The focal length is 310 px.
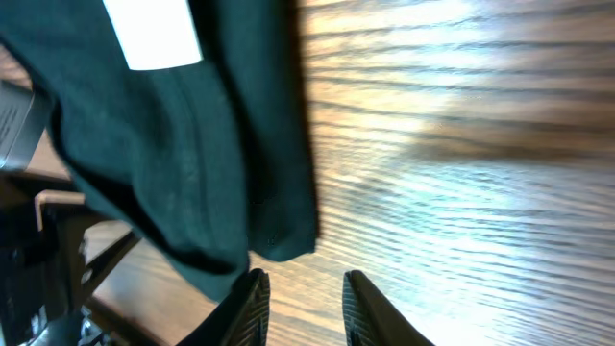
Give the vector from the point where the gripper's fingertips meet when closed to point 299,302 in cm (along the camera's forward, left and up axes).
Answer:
(9.9, 0.3, -4.7)

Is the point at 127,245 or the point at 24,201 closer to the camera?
the point at 24,201

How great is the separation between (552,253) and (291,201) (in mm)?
101

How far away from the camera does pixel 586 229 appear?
9.4cm

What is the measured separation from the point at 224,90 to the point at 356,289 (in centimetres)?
8.7

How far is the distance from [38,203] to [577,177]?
0.24 m

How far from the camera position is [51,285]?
0.17 metres

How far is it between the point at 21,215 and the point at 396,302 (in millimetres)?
193

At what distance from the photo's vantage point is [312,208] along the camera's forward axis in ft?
0.50

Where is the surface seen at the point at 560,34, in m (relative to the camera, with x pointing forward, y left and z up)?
(0.079, -0.066, 0.035)

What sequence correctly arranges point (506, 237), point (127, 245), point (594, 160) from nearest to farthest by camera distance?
point (594, 160) < point (506, 237) < point (127, 245)

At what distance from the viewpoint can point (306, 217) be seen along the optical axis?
0.502ft

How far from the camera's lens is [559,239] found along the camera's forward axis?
0.324 ft

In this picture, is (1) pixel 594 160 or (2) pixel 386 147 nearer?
(1) pixel 594 160

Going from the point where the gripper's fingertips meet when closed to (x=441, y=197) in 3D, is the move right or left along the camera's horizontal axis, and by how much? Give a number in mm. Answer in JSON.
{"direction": "right", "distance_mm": 51}

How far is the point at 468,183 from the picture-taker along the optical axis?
10.7 centimetres

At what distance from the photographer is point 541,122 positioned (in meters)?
0.09

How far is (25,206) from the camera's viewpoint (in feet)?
0.53

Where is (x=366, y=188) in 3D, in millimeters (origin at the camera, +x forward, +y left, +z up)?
(131, -26, -7)

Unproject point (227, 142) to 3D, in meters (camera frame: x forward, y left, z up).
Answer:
(0.131, 0.033, 0.012)

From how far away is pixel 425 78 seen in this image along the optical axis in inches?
3.97

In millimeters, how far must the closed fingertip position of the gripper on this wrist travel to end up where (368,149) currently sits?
58

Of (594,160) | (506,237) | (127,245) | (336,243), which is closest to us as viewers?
(594,160)

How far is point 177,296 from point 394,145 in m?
0.28

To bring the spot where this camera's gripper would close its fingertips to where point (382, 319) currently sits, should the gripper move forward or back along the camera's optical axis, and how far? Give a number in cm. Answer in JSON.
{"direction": "back", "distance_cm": 3.2}

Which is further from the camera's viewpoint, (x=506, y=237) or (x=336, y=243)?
(x=336, y=243)

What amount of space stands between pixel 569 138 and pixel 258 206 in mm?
119
